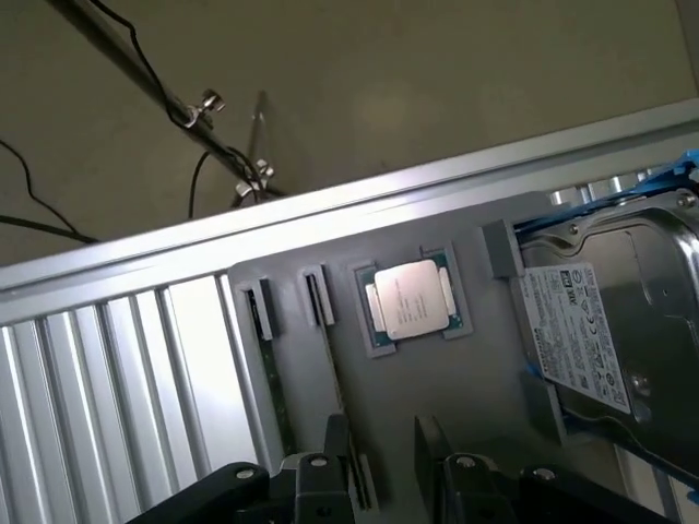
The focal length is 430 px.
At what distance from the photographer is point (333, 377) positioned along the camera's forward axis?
26.3 cm

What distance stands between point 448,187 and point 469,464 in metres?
0.211

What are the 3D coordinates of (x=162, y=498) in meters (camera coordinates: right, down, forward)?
(-0.117, 0.145, 0.266)

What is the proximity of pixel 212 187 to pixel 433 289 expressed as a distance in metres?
0.998

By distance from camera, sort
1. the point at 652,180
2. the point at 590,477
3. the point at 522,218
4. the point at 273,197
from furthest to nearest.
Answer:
1. the point at 273,197
2. the point at 590,477
3. the point at 522,218
4. the point at 652,180

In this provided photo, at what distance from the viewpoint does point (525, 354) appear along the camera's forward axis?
0.266 metres

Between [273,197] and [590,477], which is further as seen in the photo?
[273,197]

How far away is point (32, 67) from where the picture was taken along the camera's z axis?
1.182 metres

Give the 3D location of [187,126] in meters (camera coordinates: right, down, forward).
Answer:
(-0.173, -0.152, 0.459)

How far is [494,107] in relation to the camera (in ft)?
3.793

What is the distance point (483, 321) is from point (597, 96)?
117.4 centimetres

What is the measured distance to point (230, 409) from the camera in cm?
27.1

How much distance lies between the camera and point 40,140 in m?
1.162

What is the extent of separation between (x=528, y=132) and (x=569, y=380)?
1.092 meters

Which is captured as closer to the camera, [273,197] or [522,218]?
[522,218]

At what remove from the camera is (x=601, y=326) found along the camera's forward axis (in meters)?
0.174

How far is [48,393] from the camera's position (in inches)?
10.62

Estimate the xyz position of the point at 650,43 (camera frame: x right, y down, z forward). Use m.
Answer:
(0.826, -0.613, 1.164)

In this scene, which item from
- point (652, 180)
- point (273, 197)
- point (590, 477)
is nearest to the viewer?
point (652, 180)

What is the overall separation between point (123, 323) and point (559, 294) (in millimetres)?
255

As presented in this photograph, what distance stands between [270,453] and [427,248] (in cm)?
16.0

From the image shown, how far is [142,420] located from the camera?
270 millimetres

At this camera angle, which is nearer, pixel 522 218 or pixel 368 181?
pixel 522 218
